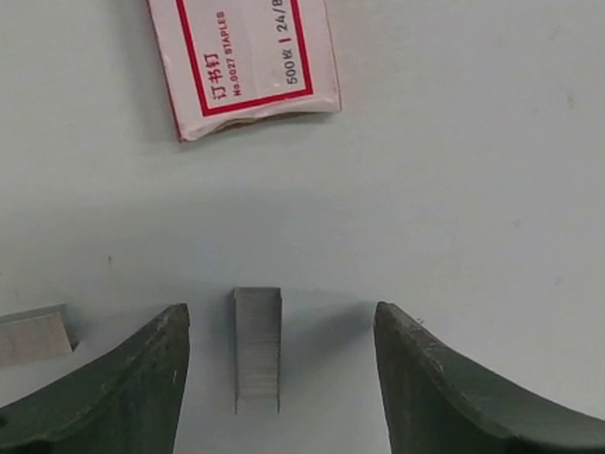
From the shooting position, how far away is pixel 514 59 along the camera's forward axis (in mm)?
140

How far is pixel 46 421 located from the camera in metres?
0.075

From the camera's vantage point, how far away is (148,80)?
13.4 cm

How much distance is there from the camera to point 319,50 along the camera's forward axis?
126mm

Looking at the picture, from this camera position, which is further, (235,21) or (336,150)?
(336,150)

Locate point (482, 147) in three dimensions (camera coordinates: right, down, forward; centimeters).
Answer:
(4.8, -2.1, 14.6)

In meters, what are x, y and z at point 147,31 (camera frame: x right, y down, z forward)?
(-0.038, -0.048, 0.131)

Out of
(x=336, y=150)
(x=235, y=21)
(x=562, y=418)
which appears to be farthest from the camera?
(x=336, y=150)

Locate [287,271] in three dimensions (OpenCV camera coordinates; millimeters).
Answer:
(-4, 12, 152)

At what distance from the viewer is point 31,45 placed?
129mm

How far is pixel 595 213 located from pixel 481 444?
10.6 cm

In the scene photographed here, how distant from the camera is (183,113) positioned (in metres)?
0.128

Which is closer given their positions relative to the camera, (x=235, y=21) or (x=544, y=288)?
(x=235, y=21)

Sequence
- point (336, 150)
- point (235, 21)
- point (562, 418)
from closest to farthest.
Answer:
point (562, 418) < point (235, 21) < point (336, 150)

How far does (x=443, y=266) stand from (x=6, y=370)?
0.128 metres

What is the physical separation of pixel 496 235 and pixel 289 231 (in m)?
0.058

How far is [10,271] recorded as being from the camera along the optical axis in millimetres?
145

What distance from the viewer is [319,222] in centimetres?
14.8

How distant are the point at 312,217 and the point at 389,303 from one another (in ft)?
0.112

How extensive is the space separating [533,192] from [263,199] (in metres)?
0.074

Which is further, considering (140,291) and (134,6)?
(140,291)

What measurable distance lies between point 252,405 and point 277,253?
0.049 metres

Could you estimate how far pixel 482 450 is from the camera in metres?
0.072
